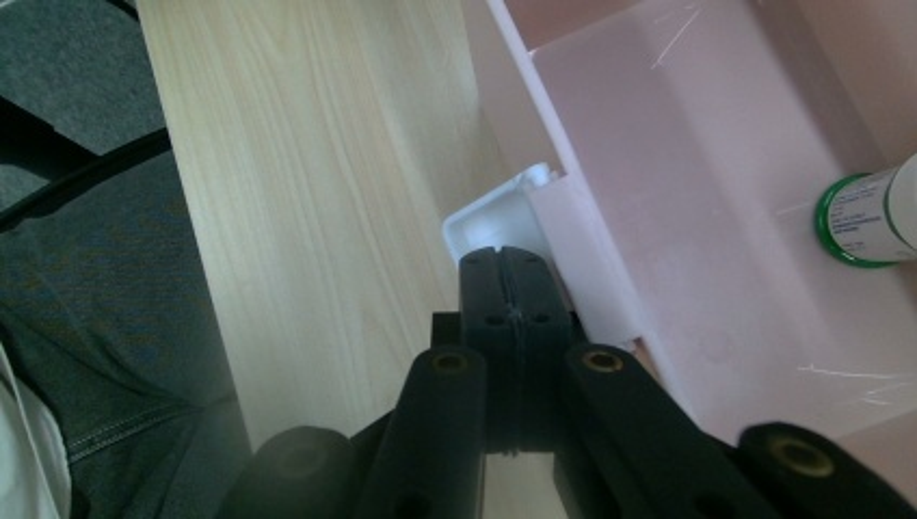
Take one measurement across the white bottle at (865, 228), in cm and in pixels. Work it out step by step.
Physical size: about 3.8 cm
Opposite edges: (865, 174), (865, 267)
Size in the image = 267 - 174 = 93 px
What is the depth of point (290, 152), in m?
0.23
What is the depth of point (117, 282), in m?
0.31
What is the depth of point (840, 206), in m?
0.19
